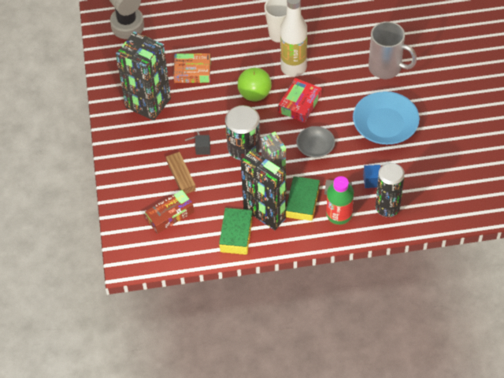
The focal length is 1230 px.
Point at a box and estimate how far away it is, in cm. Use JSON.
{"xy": [299, 100], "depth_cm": 277.2}
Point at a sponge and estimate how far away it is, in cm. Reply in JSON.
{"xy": [302, 198], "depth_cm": 262.4}
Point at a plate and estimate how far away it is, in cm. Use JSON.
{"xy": [386, 117], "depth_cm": 276.9}
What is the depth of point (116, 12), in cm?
287.7
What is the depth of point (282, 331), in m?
3.20
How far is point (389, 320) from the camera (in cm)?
321.0
